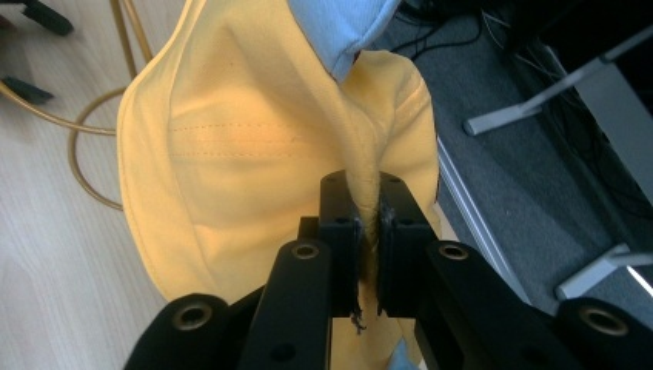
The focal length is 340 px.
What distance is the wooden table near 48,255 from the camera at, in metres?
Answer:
0.32
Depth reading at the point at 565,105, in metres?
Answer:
1.66
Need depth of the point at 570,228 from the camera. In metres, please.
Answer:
1.40
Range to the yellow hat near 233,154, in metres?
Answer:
0.15
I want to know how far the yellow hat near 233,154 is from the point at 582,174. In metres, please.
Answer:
1.87
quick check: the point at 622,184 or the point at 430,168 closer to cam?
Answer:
point at 430,168
